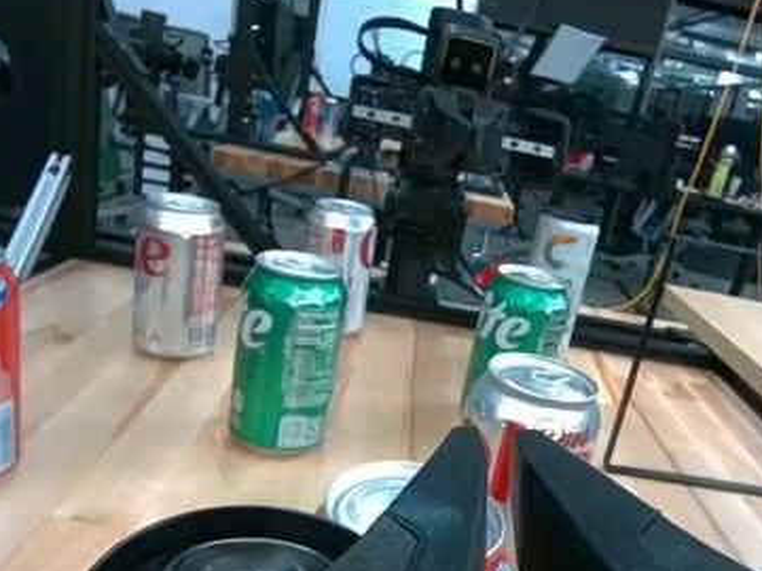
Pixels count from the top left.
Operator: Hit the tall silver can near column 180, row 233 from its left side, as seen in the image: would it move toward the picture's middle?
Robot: Yes.
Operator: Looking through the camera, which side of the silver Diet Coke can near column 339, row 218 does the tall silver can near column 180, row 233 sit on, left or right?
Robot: Left.
